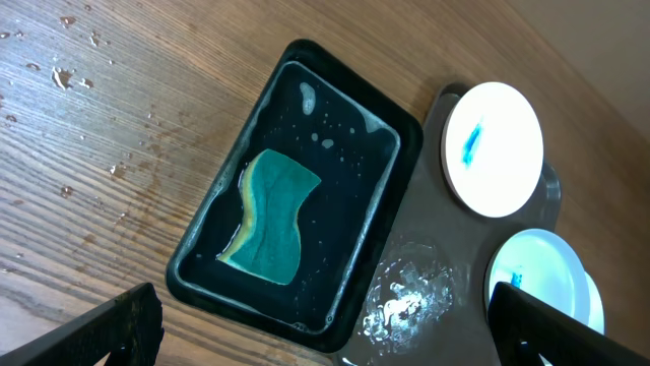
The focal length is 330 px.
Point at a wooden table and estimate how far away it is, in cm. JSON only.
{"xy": [70, 75], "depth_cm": 27.4}
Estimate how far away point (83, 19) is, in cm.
28.2
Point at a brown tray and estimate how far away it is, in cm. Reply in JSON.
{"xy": [427, 234], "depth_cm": 42.2}
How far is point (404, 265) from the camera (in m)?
0.40
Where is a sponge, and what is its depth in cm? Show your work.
Pixel: (270, 220)
Opposite edges: (253, 274), (289, 158)
Apparent span = √((289 − 253)² + (274 − 158)²) = 121 px
Real span ≈ 12.0 cm
Depth = focal length × real span / apparent span = 330 × 12.0 / 121 = 32.7 cm
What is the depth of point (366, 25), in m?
0.41
